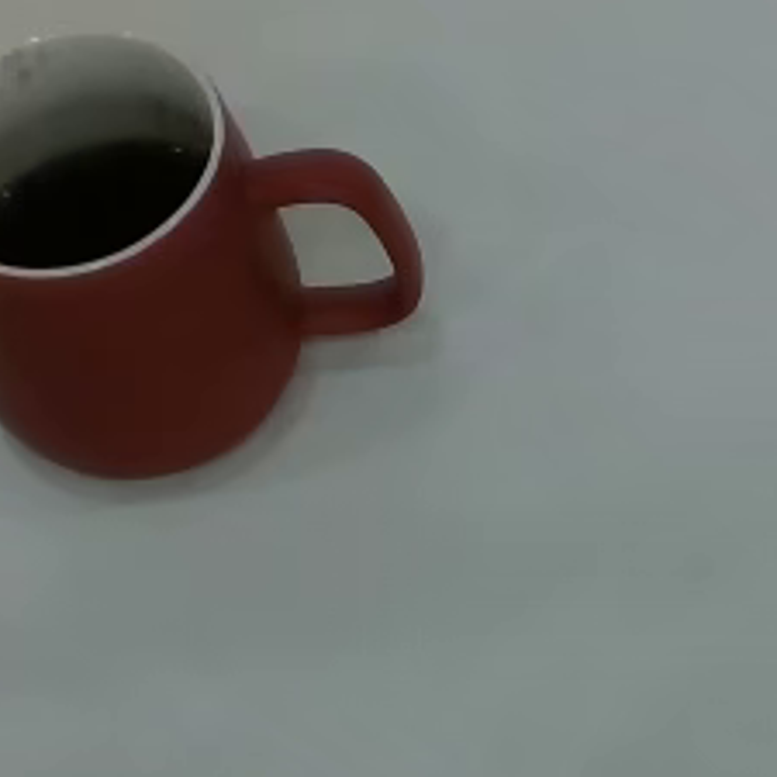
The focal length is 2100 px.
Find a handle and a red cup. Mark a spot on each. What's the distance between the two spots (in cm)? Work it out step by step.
Handle: pixel (295, 177), depth ≈ 54.0 cm
Red cup: pixel (132, 360), depth ≈ 52.4 cm
Difference in the image plane ≈ 6.3 cm
Depth difference = 54.0 - 52.4 = 1.6 cm
Distance = sqrt(difference in the image plane^2 + depth difference^2) = sqrt(6.3^2 + 1.6^2) = 6.5 cm
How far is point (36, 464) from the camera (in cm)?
57.6
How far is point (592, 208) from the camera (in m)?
0.603
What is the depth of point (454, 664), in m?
0.533
